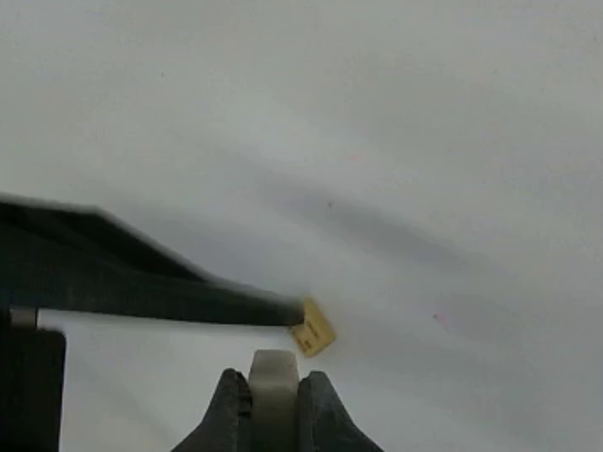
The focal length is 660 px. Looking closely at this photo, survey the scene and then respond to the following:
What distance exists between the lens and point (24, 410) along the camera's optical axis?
177 mm

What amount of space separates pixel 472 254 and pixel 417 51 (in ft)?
0.393

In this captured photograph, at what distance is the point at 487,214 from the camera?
36.2 cm

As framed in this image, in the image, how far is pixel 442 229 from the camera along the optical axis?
1.234ft

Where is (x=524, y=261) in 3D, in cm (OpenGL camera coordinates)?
(11.8, -1.9, -35.1)

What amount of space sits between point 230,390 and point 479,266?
10.37 inches

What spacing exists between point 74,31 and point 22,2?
3.09 inches

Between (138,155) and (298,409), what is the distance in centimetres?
41.7

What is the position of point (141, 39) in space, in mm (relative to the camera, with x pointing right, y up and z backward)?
(-120, 139, -506)

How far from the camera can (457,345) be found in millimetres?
370

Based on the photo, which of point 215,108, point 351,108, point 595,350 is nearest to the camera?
point 595,350

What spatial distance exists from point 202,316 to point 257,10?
34.3 centimetres

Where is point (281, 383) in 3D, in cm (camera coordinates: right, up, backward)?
(-0.4, -3.1, -12.7)

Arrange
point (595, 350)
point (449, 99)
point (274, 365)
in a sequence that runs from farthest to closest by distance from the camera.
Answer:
1. point (449, 99)
2. point (595, 350)
3. point (274, 365)

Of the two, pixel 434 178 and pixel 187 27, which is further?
pixel 187 27

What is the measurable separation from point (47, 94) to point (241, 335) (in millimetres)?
280

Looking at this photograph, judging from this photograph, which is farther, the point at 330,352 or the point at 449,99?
the point at 330,352

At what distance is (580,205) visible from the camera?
337 mm

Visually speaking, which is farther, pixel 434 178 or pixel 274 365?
pixel 434 178

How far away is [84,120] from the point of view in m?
0.541

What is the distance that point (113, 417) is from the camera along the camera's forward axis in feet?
1.716

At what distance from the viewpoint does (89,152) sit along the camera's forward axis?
0.538 metres

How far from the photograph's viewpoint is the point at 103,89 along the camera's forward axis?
529 mm
